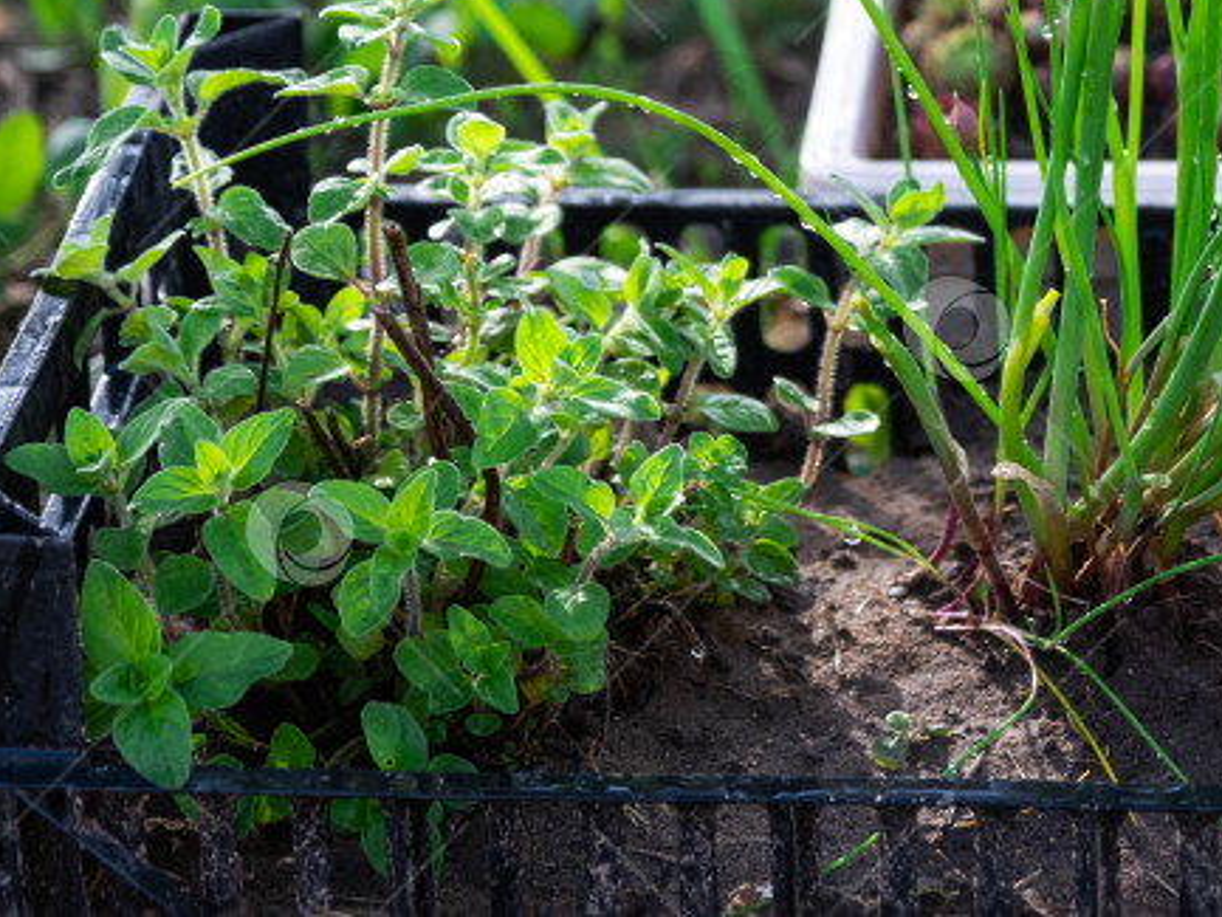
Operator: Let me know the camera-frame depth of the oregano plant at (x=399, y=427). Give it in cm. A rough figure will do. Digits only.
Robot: 82
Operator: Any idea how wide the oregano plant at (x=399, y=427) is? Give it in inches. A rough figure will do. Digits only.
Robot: 7
